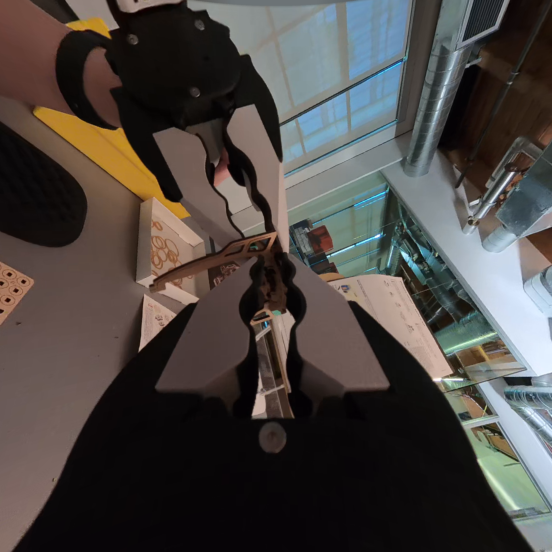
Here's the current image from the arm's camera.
does the camera sit more than 0.12 meters from the punched plywood sheet at (12,286)
Format: JSON
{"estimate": true}
If I'm looking through this camera, how far away is the point at (470,259)? Measure in m. Format: JSON
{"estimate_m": 2.60}
Quick one: depth of the point at (518,51)? Measure in m. Format: JSON
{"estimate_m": 2.02}
distance from camera to the point at (529,188)? Measure in m. Format: JSON
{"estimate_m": 1.83}
Depth-wise, how much farther is the point at (312,144) than the point at (210,76)? Measure in m. Format: JSON
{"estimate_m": 3.14}
Depth reading at the point at (49,15)? Measure in m. Format: JSON
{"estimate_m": 0.19}
